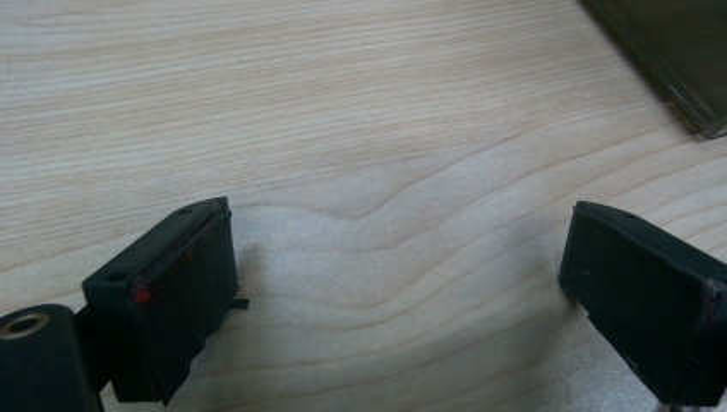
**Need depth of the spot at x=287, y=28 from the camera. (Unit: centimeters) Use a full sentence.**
In camera coordinates, the spot at x=287, y=28 has a depth of 13.8 centimeters.

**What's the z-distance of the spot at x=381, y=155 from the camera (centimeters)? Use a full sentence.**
Measured from the camera, the spot at x=381, y=155 is 11.4 centimeters away.

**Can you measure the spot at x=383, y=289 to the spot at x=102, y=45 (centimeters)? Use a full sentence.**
The direct distance between the spot at x=383, y=289 and the spot at x=102, y=45 works out to 13.3 centimeters.

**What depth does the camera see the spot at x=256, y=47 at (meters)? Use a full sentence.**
The depth of the spot at x=256, y=47 is 0.134 meters.

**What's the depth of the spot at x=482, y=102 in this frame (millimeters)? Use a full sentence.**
From where the picture was taken, the spot at x=482, y=102 is about 124 millimeters away.

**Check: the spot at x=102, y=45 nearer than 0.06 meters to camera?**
Nope.

